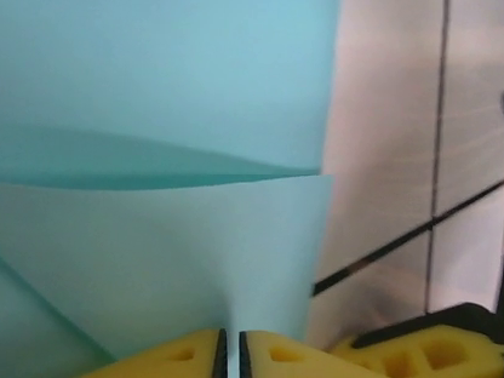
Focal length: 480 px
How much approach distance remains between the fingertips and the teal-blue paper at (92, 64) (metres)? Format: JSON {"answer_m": 0.007}
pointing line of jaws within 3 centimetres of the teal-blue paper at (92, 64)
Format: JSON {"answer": false}
